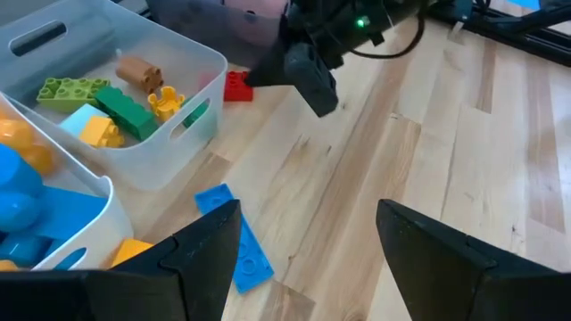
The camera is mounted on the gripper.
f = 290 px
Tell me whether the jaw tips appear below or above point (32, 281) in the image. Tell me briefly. The jaw tips appear above point (32, 281) in the image.
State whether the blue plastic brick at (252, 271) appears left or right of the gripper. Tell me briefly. Left, no doubt.
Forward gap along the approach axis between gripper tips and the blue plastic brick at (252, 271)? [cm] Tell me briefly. Something like 10.1 cm.
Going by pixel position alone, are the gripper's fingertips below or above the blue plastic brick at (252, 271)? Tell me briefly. The gripper's fingertips appear above the blue plastic brick at (252, 271) in the photo.
